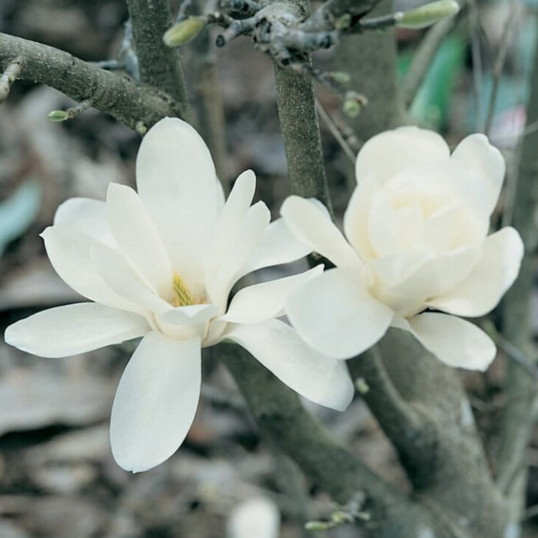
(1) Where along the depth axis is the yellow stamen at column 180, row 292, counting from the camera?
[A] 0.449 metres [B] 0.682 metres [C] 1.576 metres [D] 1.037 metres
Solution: [A] 0.449 metres
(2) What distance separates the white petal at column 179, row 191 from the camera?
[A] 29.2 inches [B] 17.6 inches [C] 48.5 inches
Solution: [B] 17.6 inches
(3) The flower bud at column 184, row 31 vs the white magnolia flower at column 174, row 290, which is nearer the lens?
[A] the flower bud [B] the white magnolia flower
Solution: [A] the flower bud
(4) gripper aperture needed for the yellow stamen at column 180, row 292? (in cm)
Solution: 0.6 centimetres
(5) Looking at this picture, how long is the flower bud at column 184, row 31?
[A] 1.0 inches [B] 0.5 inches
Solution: [B] 0.5 inches
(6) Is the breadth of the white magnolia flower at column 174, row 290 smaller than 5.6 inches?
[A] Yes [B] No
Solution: [A] Yes
